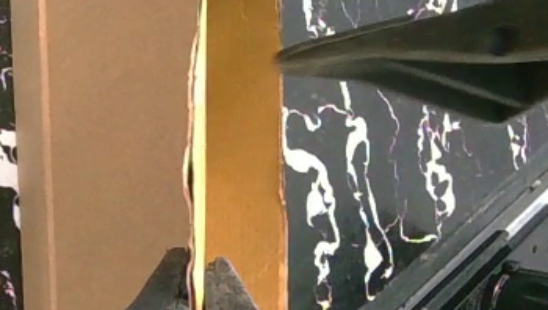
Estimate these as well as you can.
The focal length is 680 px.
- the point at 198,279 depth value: 12.5 cm
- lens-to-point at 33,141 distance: 24.3 cm
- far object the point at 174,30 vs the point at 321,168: The point at 321,168
